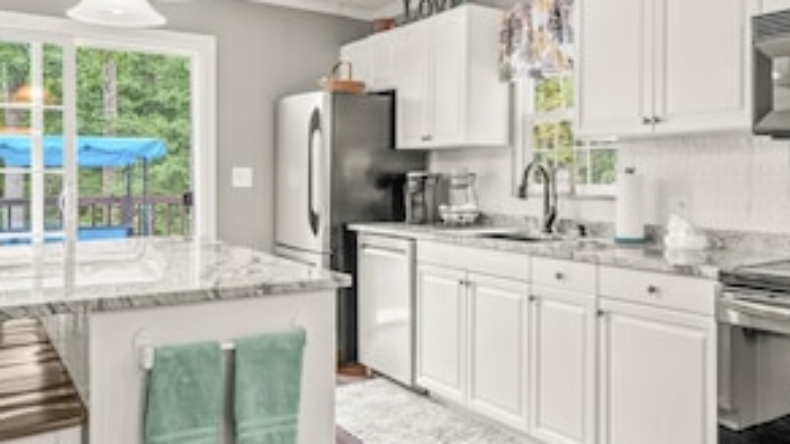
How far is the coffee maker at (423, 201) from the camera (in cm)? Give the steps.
Endpoints: (425, 170), (425, 224)
Real size ≈ 32.3 cm
Size in the image = 224 - 170 = 54 px
Focal length ≈ 790 px
Distance from the camera = focal length · real size / size in the image = 790 · 32.3 / 54 = 472.5 cm
